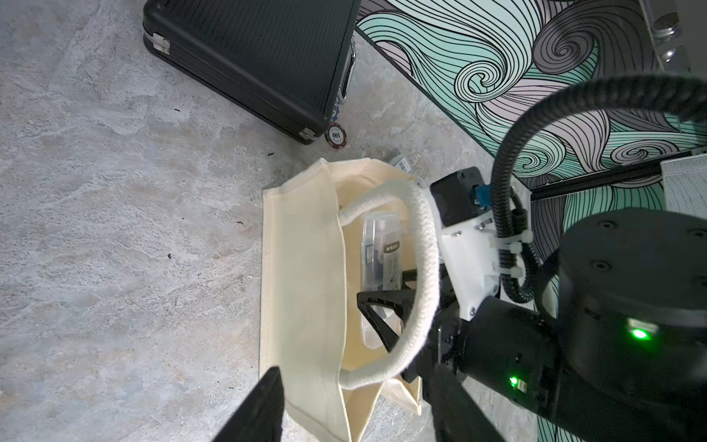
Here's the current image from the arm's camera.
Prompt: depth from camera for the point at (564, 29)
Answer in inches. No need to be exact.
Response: Roughly 19 in from the viewpoint.

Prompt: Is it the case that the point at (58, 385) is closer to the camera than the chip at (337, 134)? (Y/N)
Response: Y

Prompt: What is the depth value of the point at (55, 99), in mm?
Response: Roughly 254 mm.

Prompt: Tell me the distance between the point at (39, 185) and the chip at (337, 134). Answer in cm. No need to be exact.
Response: Somewhere around 34 cm.

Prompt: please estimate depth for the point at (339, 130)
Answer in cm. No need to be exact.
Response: Roughly 45 cm.

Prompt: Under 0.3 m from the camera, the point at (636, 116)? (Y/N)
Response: N

